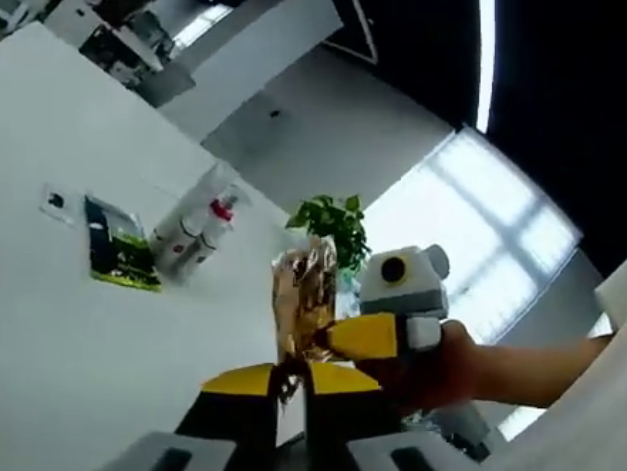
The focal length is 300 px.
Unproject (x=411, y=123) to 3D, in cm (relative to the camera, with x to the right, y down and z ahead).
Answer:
(105.9, -118.0, 291.7)

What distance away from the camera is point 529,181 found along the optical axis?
7.664 feet

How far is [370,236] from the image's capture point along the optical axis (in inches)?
110.41

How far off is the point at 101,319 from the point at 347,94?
3.541 metres

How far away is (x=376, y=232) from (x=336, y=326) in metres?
2.717

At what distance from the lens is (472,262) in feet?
7.854

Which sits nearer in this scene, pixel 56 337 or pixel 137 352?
pixel 56 337

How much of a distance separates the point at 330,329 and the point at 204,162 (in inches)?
43.73

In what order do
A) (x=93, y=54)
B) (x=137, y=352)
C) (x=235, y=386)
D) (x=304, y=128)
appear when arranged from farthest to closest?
(x=304, y=128)
(x=93, y=54)
(x=137, y=352)
(x=235, y=386)

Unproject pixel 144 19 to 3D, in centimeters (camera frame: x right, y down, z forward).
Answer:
(-211.7, -277.4, 263.3)

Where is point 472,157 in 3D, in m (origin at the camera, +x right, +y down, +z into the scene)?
(1.604, -0.762, 2.628)

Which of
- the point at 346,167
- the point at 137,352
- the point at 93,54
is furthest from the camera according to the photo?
the point at 346,167

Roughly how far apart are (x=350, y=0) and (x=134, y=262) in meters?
3.422

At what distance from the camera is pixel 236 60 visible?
251.2 centimetres

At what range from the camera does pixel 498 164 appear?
2506 mm

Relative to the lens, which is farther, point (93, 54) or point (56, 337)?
point (93, 54)

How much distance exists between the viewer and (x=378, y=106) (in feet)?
10.142

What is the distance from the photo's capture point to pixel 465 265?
2413 mm

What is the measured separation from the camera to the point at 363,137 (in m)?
3.042

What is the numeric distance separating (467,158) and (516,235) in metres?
0.902

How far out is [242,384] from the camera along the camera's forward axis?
0.089 meters

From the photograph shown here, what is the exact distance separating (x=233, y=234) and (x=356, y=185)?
224.5 cm
